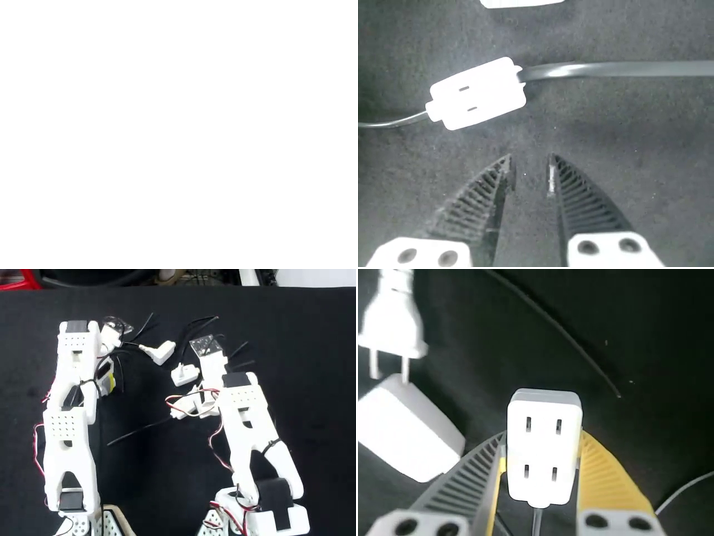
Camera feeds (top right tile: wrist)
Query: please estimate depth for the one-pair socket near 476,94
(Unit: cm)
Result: Close to 13.8 centimeters.
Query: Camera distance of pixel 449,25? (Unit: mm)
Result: Approximately 149 millimeters.
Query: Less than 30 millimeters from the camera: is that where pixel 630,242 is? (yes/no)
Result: No.
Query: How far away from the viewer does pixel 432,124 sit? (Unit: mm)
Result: That's 164 millimeters.
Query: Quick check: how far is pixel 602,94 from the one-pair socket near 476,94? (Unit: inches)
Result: approx 3.1 inches
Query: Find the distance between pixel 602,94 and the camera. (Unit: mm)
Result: Looks like 159 millimeters.
